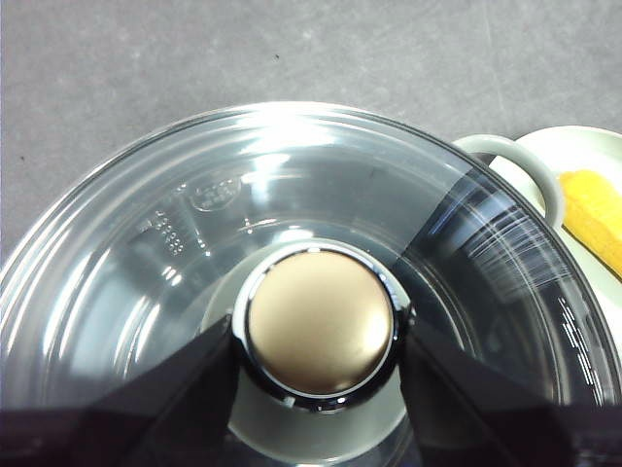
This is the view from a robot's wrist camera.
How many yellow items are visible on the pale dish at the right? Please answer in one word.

One

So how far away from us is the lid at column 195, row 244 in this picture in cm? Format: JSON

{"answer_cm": 22.4}

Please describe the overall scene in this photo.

A transparent lid with a round, tan-topped knob fills much of the view, and dark gripper fingers are visible around the knob. A grey surface lies behind it. To the right are a curved grey-green handle and a pale dish holding a yellow item.

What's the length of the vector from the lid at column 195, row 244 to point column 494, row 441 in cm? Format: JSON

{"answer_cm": 17.6}

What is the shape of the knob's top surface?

The top surface of the knob is round.

